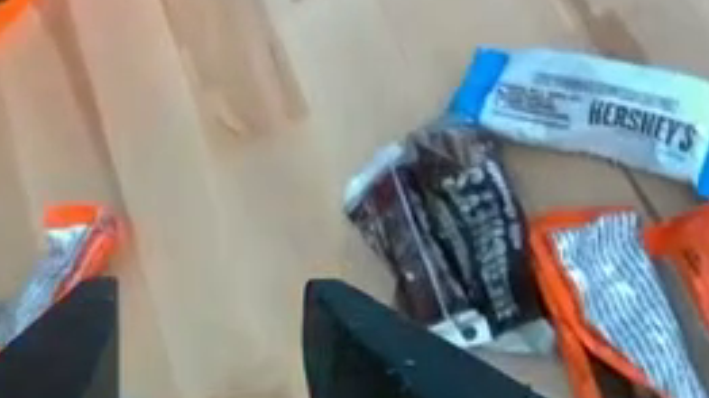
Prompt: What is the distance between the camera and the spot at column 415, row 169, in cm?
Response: About 31.6 cm

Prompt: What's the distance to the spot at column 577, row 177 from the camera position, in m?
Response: About 0.315 m

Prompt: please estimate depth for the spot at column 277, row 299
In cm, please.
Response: About 33.4 cm

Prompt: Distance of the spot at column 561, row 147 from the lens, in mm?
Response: About 312 mm

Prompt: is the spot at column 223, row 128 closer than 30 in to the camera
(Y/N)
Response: Y

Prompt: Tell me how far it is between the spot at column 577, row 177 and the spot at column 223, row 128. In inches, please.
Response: About 5.3 in

